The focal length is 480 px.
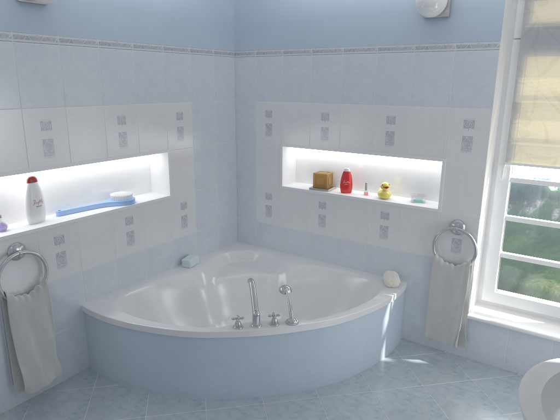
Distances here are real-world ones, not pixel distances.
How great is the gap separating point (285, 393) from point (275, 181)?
166cm

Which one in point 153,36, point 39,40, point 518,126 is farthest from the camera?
point 153,36

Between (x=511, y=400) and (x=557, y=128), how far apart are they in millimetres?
1635

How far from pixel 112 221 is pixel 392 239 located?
6.26 ft

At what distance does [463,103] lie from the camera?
2.98m

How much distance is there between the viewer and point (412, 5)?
3.03 meters

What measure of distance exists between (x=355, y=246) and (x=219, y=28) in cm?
195

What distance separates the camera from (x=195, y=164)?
3700 millimetres

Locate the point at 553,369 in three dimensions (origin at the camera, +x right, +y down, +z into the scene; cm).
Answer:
(96, 56, 171)

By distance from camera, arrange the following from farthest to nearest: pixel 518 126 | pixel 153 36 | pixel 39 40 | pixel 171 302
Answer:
pixel 171 302 > pixel 153 36 > pixel 518 126 > pixel 39 40

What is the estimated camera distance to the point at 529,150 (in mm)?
2979

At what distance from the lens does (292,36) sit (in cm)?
355

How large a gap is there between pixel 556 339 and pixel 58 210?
3127mm

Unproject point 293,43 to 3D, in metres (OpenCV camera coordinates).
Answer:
(0.10, -1.22, 3.56)

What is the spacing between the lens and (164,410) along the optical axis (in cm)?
276

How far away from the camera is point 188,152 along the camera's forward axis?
3.62 metres

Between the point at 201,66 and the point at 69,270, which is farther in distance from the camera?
the point at 201,66

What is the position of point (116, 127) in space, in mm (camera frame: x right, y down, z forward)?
(-1032, -520, 3066)

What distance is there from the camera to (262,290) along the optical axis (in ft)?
12.4

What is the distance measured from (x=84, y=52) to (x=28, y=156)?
0.69m

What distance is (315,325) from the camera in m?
2.85

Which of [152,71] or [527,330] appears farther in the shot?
[152,71]

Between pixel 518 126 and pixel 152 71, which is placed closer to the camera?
pixel 518 126
